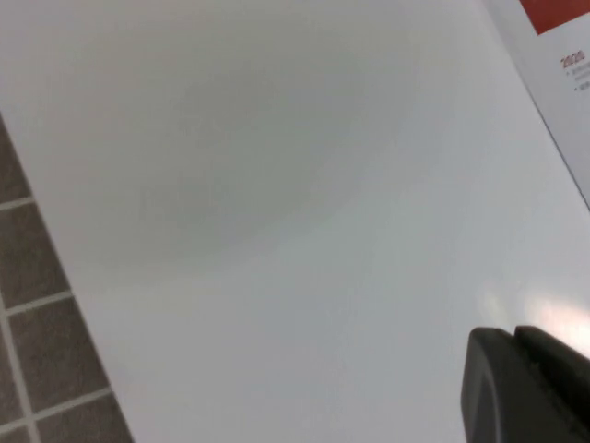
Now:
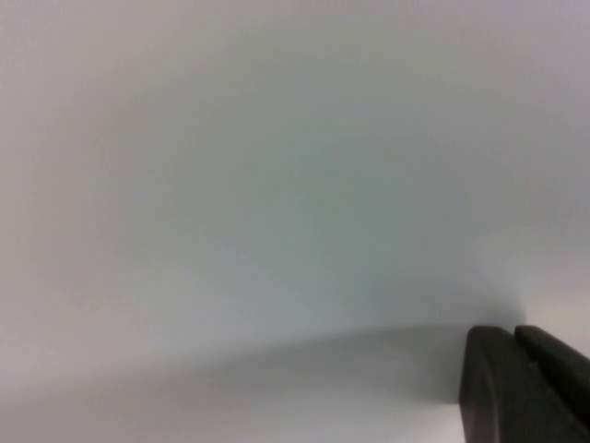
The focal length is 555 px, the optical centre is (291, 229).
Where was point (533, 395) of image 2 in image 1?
on the gripper
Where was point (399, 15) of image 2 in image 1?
[313, 180]
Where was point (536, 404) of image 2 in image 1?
on the gripper
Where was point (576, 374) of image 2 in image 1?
on the gripper
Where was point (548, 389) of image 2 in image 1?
on the gripper
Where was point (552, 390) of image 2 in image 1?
on the gripper
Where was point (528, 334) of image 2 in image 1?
on the gripper
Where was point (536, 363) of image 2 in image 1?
on the gripper
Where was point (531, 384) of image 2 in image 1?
on the gripper
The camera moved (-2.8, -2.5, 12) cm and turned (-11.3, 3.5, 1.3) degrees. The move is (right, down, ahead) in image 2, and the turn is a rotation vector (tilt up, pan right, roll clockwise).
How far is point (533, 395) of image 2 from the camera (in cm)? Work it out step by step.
In image 1: it moves with the camera, so can't triangulate
Depth ≈ 8.3 cm
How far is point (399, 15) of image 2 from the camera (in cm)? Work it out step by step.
In image 1: (313, 180)
Lens distortion: small
With the camera's turn undone = (313, 180) rotated by (11.3, -3.5, -1.3) degrees = (277, 66)
Shift in x = 277 − 399 = -122 px
Pixels from centre = 277 − 291 = -14 px
Depth = (focal length × move right − pixels from centre × move ahead) ÷ shift = (555 × (-2.8) − (-14) × 12) ÷ (-122) = (-1554 − (-168)) ÷ (-122) = -1386 ÷ (-122) = 11.4 cm
